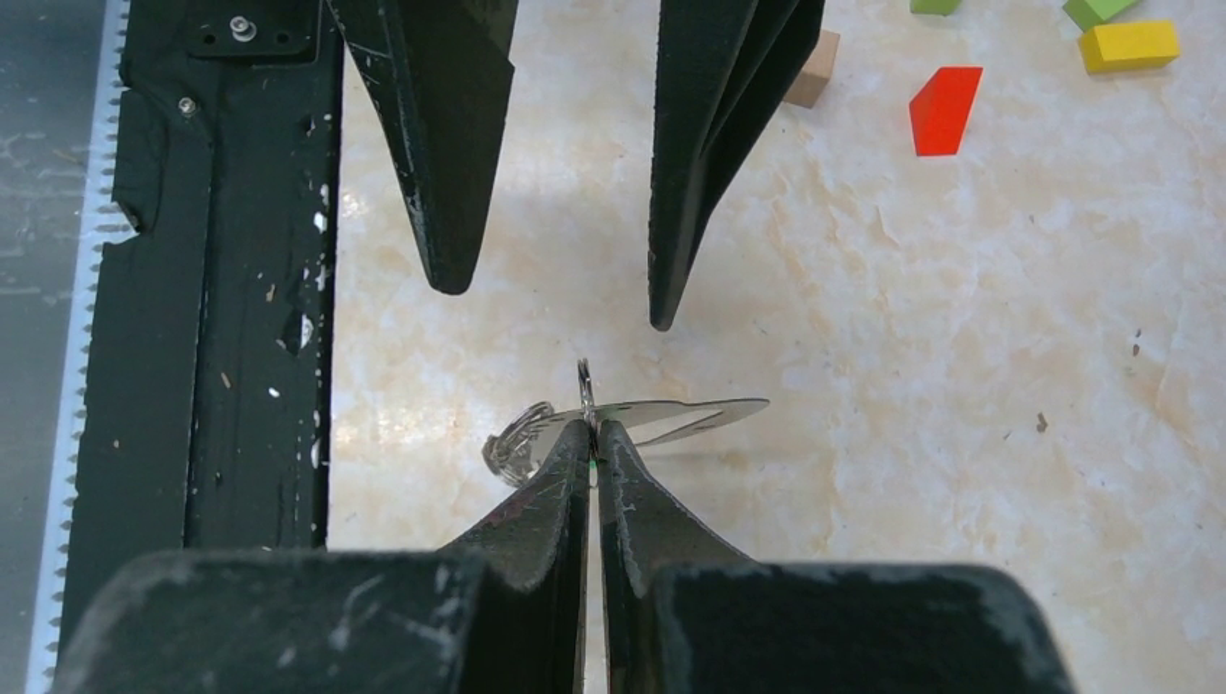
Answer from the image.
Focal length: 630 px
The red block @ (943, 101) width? 3.2 cm
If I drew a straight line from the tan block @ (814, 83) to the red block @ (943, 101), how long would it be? 7.4 cm
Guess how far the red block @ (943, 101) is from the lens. 35.0 cm
